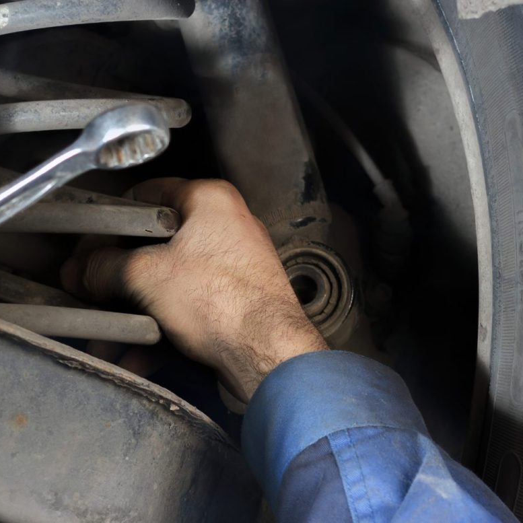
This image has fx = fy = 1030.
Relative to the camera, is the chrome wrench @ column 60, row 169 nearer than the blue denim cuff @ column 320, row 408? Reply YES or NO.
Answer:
YES.
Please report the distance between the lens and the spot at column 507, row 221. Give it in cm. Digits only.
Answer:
57.3
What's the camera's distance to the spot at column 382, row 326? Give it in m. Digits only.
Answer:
0.830
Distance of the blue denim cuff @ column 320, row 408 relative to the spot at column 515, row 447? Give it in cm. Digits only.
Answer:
11.2
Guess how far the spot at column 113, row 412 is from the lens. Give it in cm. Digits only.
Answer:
54.0
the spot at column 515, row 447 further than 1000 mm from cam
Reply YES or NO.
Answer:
NO.
